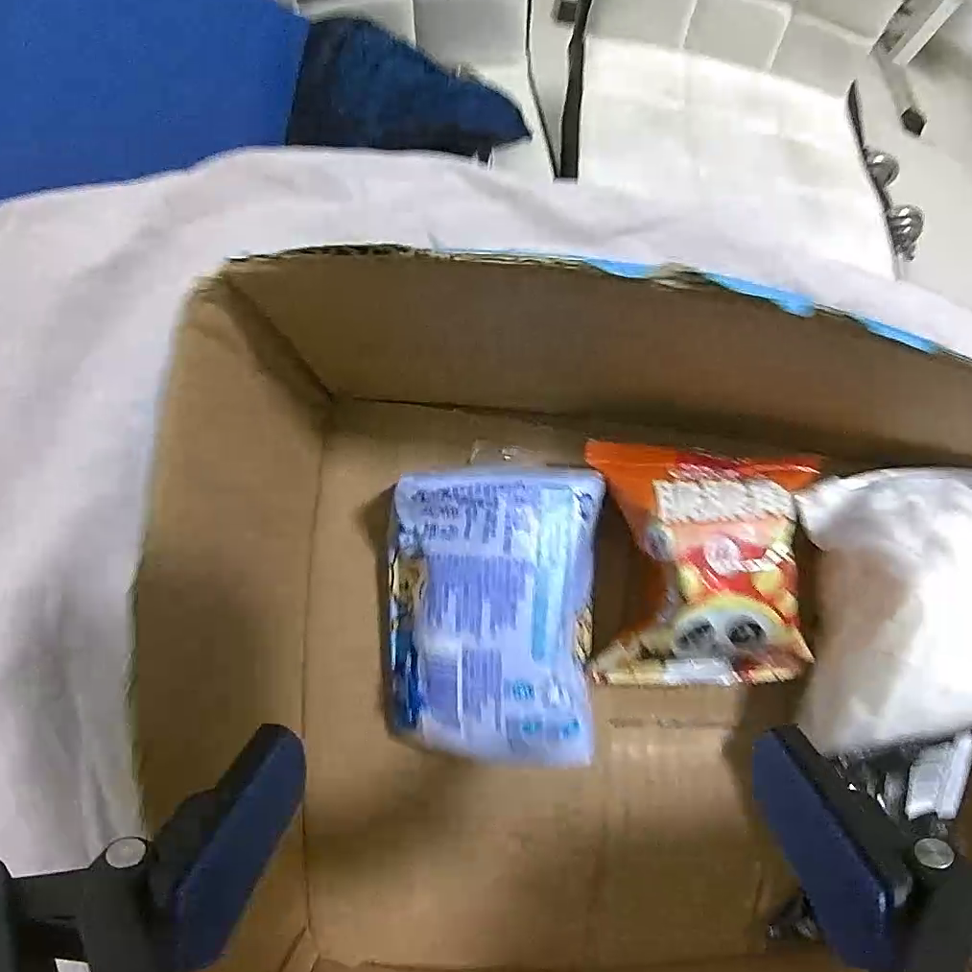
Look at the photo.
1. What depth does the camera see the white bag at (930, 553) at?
about 0.168 metres
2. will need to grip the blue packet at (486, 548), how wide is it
about 0.067 metres
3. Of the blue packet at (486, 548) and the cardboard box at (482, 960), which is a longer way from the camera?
the cardboard box
